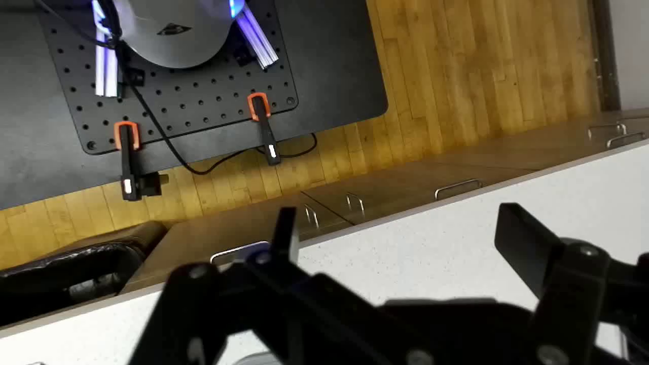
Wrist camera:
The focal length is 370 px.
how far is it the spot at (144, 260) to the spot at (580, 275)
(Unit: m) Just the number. 0.922
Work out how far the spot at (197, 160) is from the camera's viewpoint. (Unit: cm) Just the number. 54.1
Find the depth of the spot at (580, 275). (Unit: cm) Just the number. 9.5
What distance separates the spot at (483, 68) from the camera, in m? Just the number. 1.559
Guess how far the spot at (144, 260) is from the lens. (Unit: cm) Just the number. 85.8
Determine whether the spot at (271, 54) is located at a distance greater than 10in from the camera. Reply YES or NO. YES.
